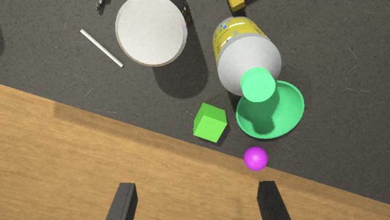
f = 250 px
Query: Along the viewing direction, how far away is the bottle located at (245, 59), in centimeters? No need to be exact. Number only.
Result: 25
Query: What is the depth value of the ball located at (255, 158), in centimeters? No need to be exact. Number only.
Result: 44
Query: Q: distance between the cube located at (209, 122) and the ball located at (255, 158), in centimeters? No need to be exact. Number only.
Result: 11
Query: Find the distance between the bowl located at (271, 112) and the camera. I need it in centimeters. No need to be exact. Number only.
Result: 43
Query: Does the bolt located at (99, 5) lie beyond 20 cm of the camera?
Result: Yes
